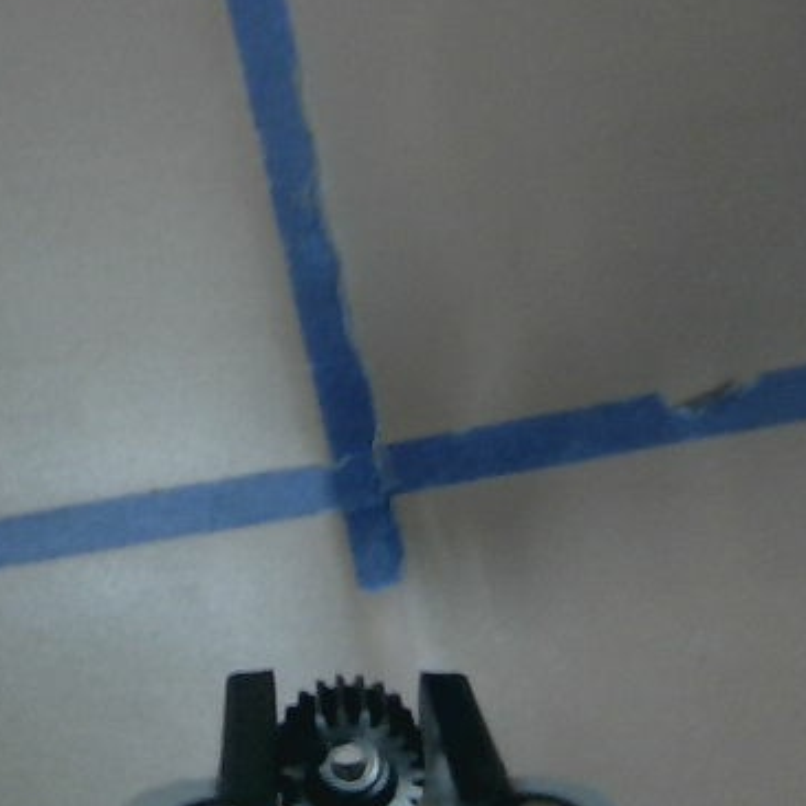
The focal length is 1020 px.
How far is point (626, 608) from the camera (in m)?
0.19
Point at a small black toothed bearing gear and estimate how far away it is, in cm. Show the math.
Pixel: (346, 738)
Edges: (280, 759), (421, 759)
Size in the image = 421 - 280 = 141 px
Physical size: about 1.9 cm
Distance from the camera = focal length * physical size / size in the image = 1020 * 1.9 / 141 = 13.7 cm
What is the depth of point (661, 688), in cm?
19.1
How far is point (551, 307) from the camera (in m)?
0.18
